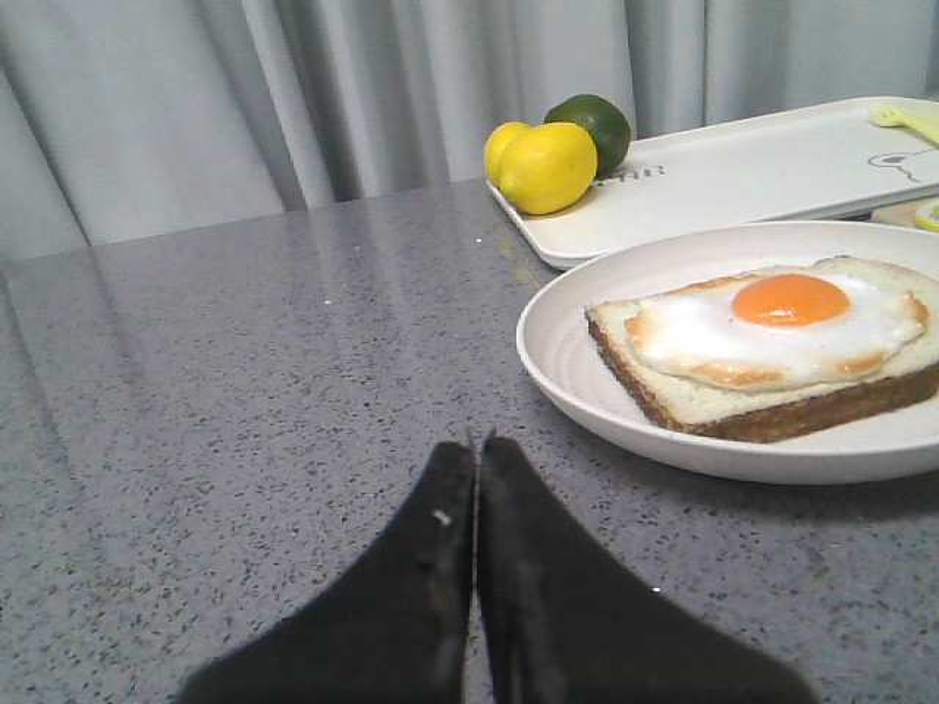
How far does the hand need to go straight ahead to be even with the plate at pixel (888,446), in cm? ~7.1 centimetres.
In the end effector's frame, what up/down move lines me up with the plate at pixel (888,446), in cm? Down 2.7 centimetres.
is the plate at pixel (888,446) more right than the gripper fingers Yep.
